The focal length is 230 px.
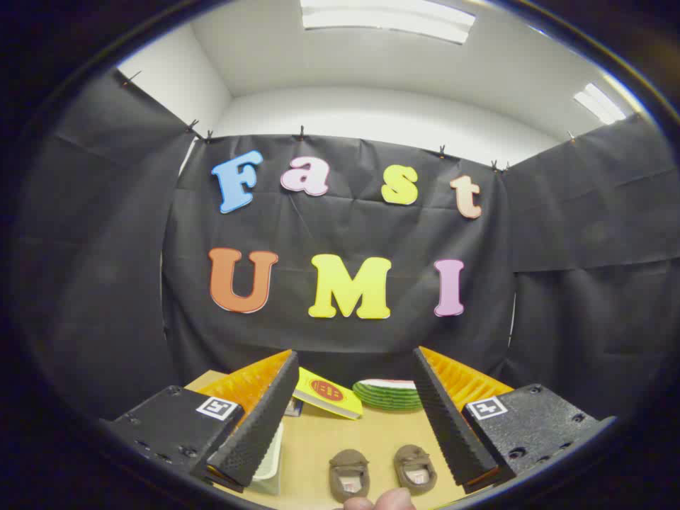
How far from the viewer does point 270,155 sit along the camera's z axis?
3.607 feet

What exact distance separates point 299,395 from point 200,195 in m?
1.126

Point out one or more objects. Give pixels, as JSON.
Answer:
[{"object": "white storage box", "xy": [269, 460]}, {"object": "wooden table", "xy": [320, 446]}]

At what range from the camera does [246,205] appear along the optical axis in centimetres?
103.6

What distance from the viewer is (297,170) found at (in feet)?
3.522

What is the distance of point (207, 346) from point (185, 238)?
23.31 inches

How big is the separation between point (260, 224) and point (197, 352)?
0.775m

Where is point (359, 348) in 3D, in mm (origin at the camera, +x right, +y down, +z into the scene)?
(78, 453, 912)

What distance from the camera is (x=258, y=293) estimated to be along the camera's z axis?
3.121 feet

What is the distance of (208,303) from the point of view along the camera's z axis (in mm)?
927

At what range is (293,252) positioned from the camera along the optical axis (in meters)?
1.001

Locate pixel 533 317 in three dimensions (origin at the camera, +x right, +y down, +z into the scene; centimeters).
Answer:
(95.6, 35.0, 82.0)

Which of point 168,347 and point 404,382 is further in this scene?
point 168,347

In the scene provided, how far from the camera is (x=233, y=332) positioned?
0.902 meters

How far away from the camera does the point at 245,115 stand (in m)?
1.265

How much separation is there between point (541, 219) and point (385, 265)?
0.875 m

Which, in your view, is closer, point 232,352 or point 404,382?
point 404,382

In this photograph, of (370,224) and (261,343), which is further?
(370,224)
